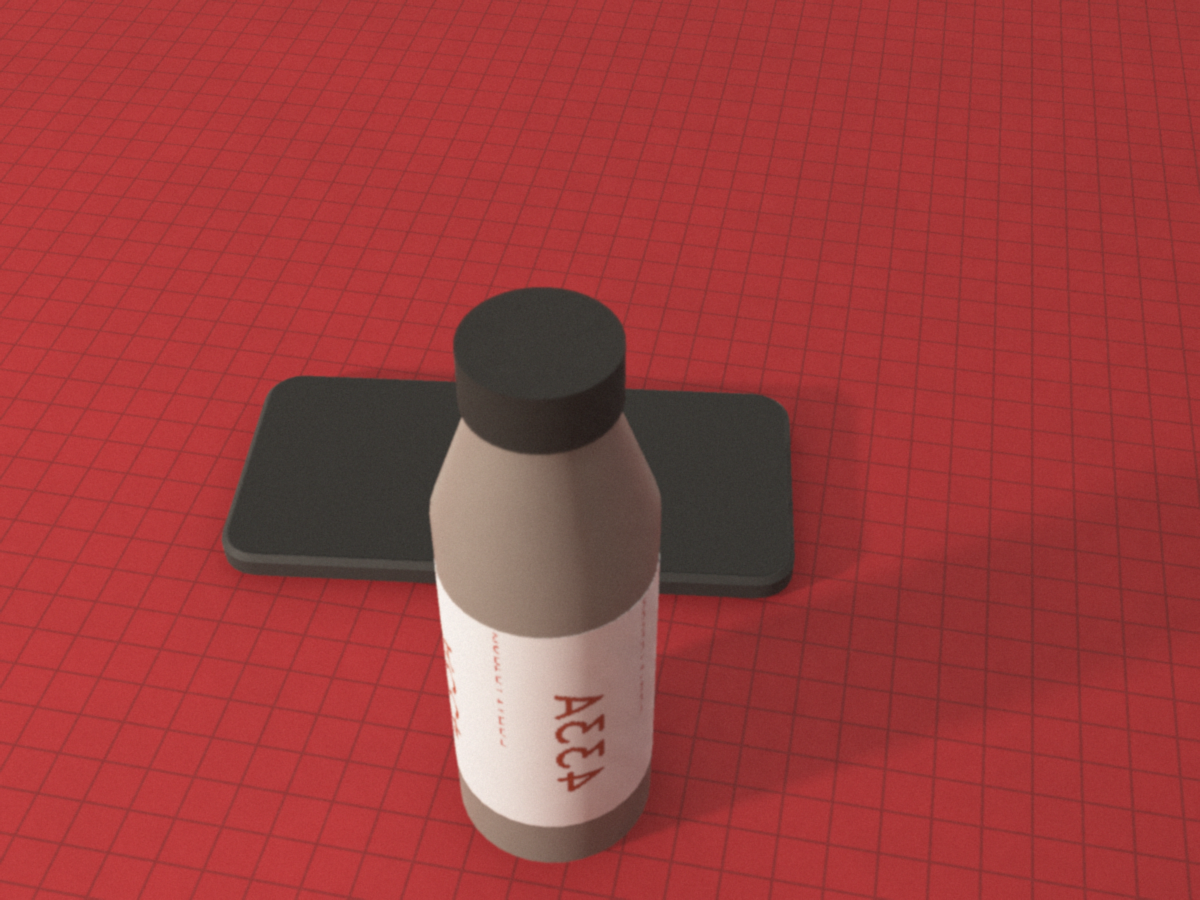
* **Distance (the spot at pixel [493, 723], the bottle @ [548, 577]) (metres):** 0.05
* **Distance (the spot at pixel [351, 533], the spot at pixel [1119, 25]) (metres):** 0.39
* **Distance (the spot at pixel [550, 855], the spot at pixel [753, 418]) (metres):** 0.15
